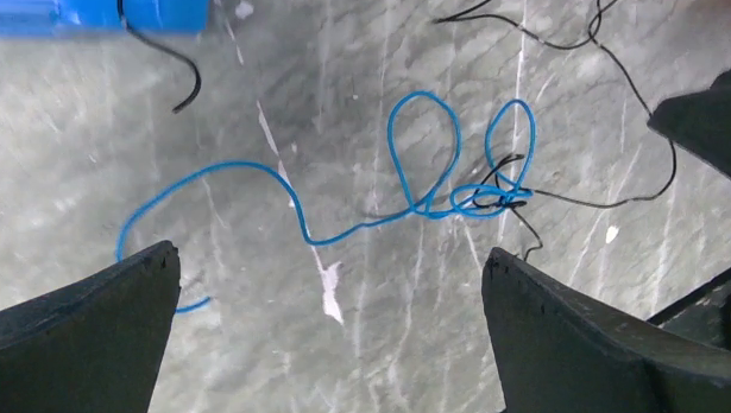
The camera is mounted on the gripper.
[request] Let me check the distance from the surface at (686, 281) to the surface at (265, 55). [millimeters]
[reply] Roughly 313mm
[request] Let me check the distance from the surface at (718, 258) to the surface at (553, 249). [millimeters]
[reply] Roughly 148mm
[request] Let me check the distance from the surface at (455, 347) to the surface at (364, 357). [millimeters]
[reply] Roughly 55mm
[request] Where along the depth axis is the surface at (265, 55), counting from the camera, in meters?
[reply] Roughly 0.213m
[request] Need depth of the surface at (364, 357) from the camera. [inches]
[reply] Roughly 10.4in
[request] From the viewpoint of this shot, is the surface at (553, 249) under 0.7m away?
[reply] Yep
